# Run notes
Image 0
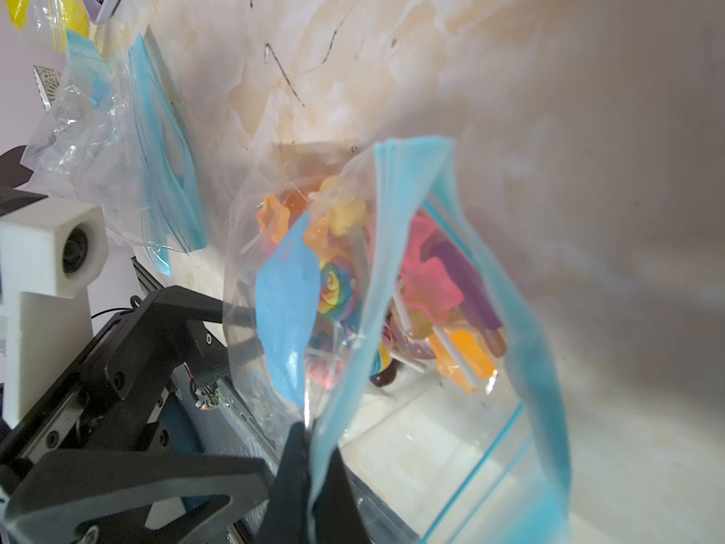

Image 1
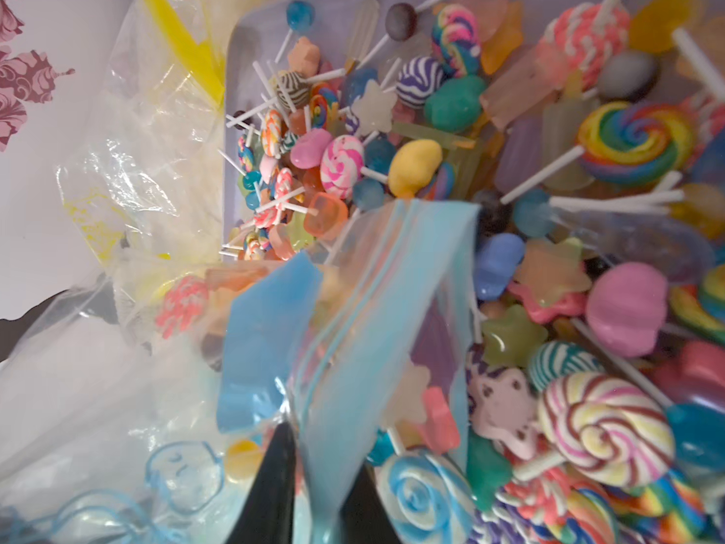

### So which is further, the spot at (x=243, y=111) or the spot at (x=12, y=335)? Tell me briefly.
Farther: the spot at (x=12, y=335)

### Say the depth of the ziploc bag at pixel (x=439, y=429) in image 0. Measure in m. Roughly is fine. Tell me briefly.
Somewhere near 0.15 metres.

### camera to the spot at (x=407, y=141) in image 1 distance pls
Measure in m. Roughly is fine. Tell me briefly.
Close to 0.16 metres.

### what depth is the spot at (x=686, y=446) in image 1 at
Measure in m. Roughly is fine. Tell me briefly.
I'd estimate 0.10 metres.

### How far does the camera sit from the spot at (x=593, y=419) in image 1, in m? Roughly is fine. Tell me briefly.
0.10 metres from the camera.

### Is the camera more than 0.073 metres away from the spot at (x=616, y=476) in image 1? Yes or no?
Yes.

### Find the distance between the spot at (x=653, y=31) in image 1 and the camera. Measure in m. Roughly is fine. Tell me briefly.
About 0.11 metres.

